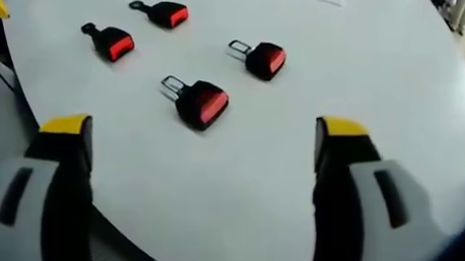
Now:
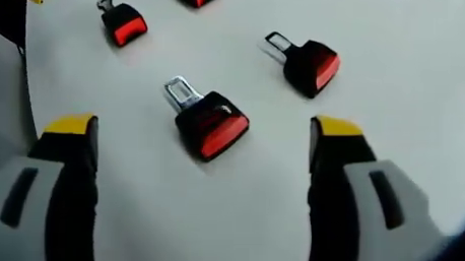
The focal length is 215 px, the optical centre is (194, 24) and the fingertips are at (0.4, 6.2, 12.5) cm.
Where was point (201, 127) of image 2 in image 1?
[196, 103]
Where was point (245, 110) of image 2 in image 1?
[222, 93]
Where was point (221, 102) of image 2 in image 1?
[207, 85]
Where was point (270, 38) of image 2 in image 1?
[232, 44]
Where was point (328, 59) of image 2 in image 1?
[276, 53]
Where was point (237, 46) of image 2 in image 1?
[207, 52]
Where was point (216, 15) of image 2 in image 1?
[188, 33]
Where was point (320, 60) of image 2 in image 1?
[270, 54]
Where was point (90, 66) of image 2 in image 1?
[89, 78]
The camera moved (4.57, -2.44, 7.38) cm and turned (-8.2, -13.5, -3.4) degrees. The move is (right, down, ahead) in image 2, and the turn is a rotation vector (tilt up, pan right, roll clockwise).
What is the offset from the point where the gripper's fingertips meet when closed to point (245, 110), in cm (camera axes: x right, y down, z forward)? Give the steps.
In image 1: (222, 93)
Lens distortion: small
With the camera's turn undone = (222, 93) rotated by (8.2, 13.5, 3.4) degrees = (271, 66)
Shift in y = 66 - 110 = -44 px
Pixels from centre = 66 - 24 = 42 px
Depth = (focal length · move down - pixels from centre · move ahead) / shift = (215 · (-2.44) - 42 · 7.38) / (-44) = (-524.6 - 309.96) / (-44) = -834.56 / (-44) = 19.0 cm
Right of the camera ≈ 4.9 cm
Down from the camera ≈ 8.2 cm
From the fingertips = (right, down, depth) - fingertips = (4.9, 8.2, 19.0) - (0.4, 6.2, 12.5) = (4.5, 2.0, 6.5) cm
Would closing now pinch that exact spot? no
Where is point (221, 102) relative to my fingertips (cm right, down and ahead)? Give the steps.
In image 1: (207, 85)
Lens distortion: small
With the camera's turn undone = (207, 85) rotated by (8.2, 13.5, 3.4) degrees = (256, 57)
Shift in y = 57 - 102 = -45 px
Pixels from centre = 57 - 24 = 33 px
Depth = (focal length · move down - pixels from centre · move ahead) / shift = (215 · (-2.44) - 33 · 7.38) / (-45) = (-524.6 - 243.54) / (-45) = -768.14 / (-45) = 17.1 cm
Right of the camera ≈ 2.3 cm
Down from the camera ≈ 6.5 cm
From the fingertips = (right, down, depth) - fingertips = (2.3, 6.5, 17.1) - (0.4, 6.2, 12.5) = (1.9, 0.3, 4.6) cm
Would closing now pinch that exact spot? no
